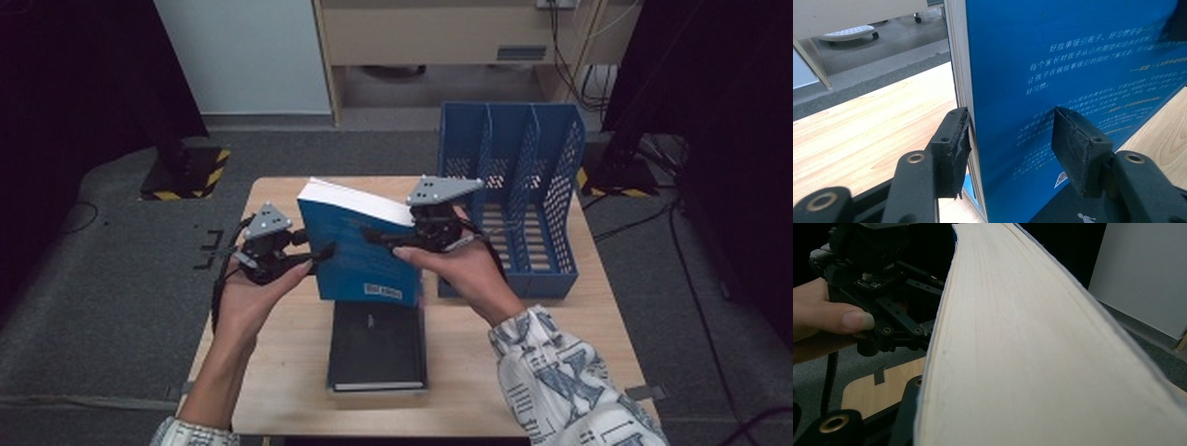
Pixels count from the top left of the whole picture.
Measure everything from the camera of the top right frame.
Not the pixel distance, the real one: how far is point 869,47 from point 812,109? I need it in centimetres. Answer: That's roughly 69.7 centimetres.
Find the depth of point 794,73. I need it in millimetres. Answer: 1138 millimetres from the camera.
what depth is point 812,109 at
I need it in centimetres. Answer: Point 812,109 sits about 116.6 centimetres away.
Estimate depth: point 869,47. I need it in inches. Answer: 64.6 inches or so.
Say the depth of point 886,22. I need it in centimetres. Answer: Close to 194.9 centimetres.
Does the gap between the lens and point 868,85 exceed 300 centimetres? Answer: No.
